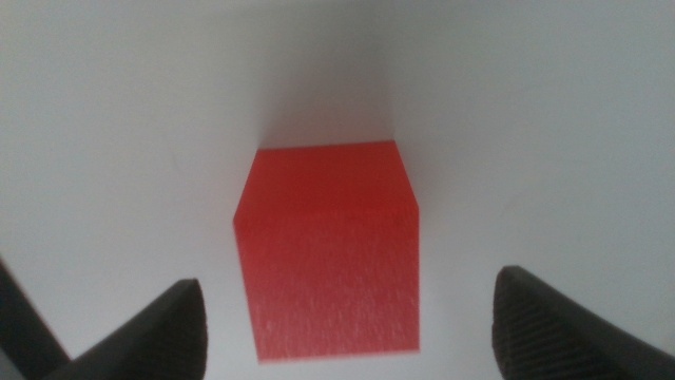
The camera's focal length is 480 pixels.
(1) Find the offset of the red cube from the fingertip point, expressed in the gripper frame. Round it.
Solution: 0.01 metres to the left, then 0.01 metres up, then 0.01 metres forward
